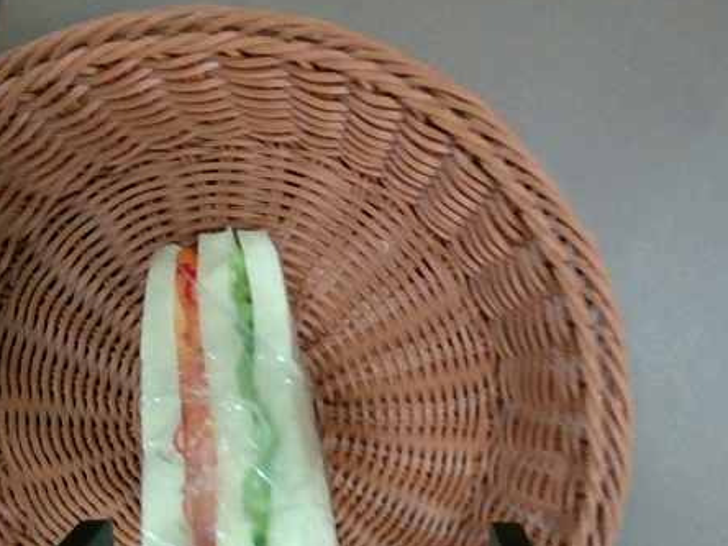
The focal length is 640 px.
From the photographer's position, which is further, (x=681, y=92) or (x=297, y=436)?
(x=681, y=92)

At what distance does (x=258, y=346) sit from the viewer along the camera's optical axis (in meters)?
0.207

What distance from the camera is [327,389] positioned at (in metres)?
0.257

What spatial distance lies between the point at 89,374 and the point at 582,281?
196 millimetres

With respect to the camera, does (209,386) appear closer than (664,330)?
Yes

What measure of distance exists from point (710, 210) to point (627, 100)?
0.191ft

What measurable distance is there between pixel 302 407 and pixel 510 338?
92 mm

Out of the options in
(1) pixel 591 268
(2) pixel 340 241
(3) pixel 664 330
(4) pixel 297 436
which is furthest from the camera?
(3) pixel 664 330

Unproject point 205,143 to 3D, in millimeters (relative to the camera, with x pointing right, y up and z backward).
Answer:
(-63, 51, -255)

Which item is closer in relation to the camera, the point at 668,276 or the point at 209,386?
the point at 209,386

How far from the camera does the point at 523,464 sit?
0.247 metres

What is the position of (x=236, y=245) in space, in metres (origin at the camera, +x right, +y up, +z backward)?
(-0.046, 0.010, -0.231)

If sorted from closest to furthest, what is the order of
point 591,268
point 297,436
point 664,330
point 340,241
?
point 297,436 < point 591,268 < point 340,241 < point 664,330

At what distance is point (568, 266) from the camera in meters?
0.215

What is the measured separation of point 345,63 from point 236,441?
0.123 meters

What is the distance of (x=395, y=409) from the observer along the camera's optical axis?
257 mm

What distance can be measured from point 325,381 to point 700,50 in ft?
0.666

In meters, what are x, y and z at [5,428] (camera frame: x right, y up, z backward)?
(-0.151, -0.066, -0.260)

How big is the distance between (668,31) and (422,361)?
0.166 metres

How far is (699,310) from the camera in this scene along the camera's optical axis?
274 mm

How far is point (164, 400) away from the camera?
0.632 feet

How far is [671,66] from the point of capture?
267 mm

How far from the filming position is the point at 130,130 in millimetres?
243
